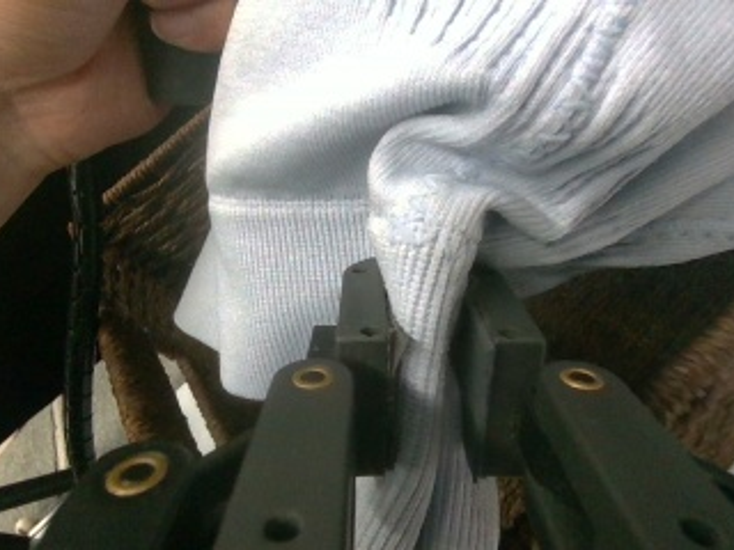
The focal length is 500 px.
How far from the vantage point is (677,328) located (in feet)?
0.699

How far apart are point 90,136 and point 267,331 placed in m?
0.096

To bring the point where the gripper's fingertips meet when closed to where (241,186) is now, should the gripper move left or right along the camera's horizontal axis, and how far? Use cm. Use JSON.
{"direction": "left", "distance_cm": 3.4}

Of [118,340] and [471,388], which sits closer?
[471,388]

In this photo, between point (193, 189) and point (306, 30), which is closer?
point (306, 30)

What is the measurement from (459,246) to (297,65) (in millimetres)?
46

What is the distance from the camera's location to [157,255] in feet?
0.970

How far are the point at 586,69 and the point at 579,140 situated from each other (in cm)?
1.1

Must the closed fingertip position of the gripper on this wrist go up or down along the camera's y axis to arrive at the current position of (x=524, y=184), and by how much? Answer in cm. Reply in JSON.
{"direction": "up", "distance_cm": 2.2}

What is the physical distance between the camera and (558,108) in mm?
78

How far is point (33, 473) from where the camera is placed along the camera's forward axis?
130.4 centimetres

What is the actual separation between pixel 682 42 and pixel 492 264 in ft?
0.154

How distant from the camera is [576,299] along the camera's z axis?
0.240 metres

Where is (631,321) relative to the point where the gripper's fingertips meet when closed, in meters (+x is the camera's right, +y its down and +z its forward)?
(0.110, 0.015, 0.111)

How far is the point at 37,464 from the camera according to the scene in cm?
132.5

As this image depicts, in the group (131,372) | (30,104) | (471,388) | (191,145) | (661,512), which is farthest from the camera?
(191,145)

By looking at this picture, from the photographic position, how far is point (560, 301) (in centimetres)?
24.2

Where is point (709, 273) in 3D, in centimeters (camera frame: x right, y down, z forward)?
(15.0, -0.1, 21.6)

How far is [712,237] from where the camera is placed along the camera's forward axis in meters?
0.093

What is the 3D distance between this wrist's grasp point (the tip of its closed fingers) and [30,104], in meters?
0.123

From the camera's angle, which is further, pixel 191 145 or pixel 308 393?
pixel 191 145

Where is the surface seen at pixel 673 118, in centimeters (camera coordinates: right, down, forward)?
(4.9, -2.5, 7.9)

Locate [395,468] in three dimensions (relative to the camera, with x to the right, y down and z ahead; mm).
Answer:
(5, 32, 81)

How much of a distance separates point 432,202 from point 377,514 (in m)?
0.052

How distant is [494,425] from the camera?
0.251ft

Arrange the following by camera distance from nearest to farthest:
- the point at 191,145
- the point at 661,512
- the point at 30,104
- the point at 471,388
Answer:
the point at 661,512, the point at 471,388, the point at 30,104, the point at 191,145

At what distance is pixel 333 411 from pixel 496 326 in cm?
2.9
